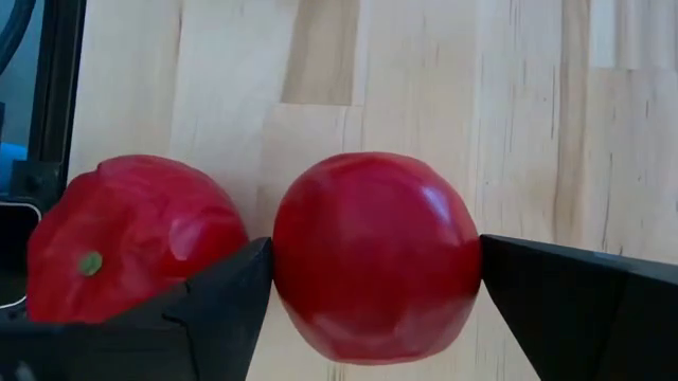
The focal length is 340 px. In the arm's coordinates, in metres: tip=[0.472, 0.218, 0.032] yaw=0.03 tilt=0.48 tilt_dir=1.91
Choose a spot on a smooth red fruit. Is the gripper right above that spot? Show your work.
Smooth red fruit: pixel (291, 249)
Where the gripper would land: (376, 249)
Offset right in the image ≈ -0.023 m
Offset up in the image ≈ 0.001 m
Image right, in the arm's axes = (cos(yaw), sin(yaw)) = (cos(0.03), sin(0.03)) = (1.000, 0.030)
Image up, in the arm's axes = (-sin(yaw), cos(yaw)) = (-0.030, 1.000)
Move = offset right * image right + offset up * image up = -0.023 * (1.000, 0.030) + 0.001 * (-0.030, 1.000) = (-0.023, 0.000) m
New position = tip + move = (0.472, 0.218) + (-0.023, 0.000) = (0.449, 0.218) m
Distance to move = sqrt((-0.023)^2 + 0.000^2) = 0.023 m
Lined up (within 0.02 m)? 0.023 >= 0.02, so no
